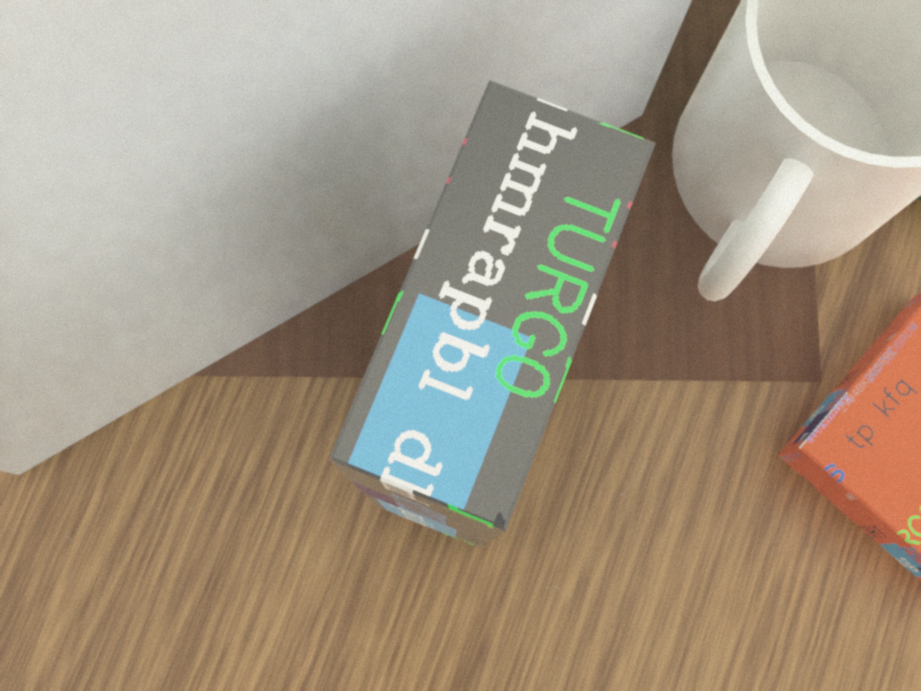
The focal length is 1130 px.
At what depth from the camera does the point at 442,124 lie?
0.320 m

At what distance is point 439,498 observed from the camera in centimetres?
23.0

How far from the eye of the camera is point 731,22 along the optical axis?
13.68 inches

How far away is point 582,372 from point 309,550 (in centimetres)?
11.6

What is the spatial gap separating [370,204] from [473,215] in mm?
111

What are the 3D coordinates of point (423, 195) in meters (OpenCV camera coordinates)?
(-0.012, -0.049, 0.368)

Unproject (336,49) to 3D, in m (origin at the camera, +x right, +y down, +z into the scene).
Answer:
(-0.027, -0.064, 0.243)

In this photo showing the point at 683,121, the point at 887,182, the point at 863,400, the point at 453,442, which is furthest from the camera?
the point at 683,121

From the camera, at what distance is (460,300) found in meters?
0.238

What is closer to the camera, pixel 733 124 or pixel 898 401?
pixel 733 124

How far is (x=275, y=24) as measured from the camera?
22.0cm

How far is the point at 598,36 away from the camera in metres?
0.325

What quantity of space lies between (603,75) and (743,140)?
0.049 m

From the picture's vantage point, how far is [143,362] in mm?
362

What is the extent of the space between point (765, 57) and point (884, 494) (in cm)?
16.8

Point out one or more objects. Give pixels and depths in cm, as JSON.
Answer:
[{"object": "box", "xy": [490, 315], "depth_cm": 23.7}]

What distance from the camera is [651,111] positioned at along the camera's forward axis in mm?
428

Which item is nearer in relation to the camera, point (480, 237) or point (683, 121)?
point (480, 237)
